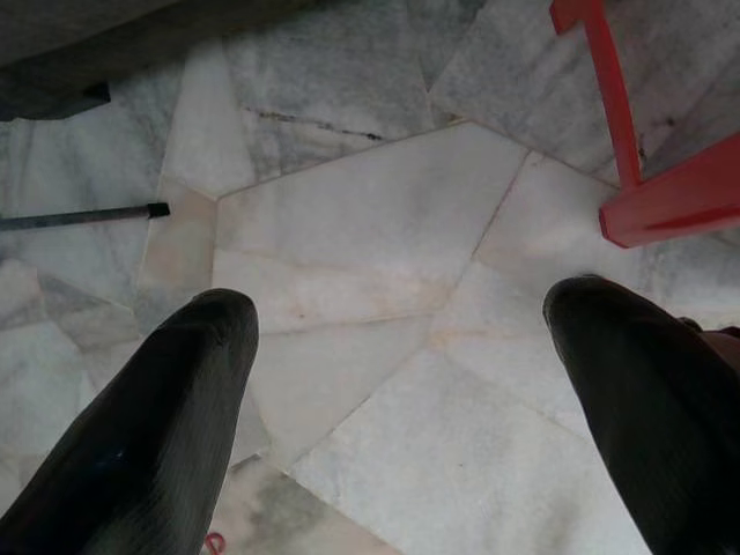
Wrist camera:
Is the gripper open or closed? It is open.
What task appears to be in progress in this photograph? No clear task; the gripper is empty
Say whether the spot at (226, 86) is located less than 1200 mm from the camera that shot this. Yes.
Let me know the depth of the spot at (315, 518). Give it in mm. No need to be exact. Close to 747 mm.
Where along the depth axis is the spot at (596, 202), counting from the camera in mm? No need to be exact. 589 mm or so.
Report the depth value at the marble floor near (370, 232). Give it in mm. No need to be exact. Maybe 671 mm.
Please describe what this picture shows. Two dark gripper fingers are held apart above a floor of irregular pale stone pieces, with part of a red object at the upper right and a thin dark rod at the left.
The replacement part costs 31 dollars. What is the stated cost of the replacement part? 31 dollars
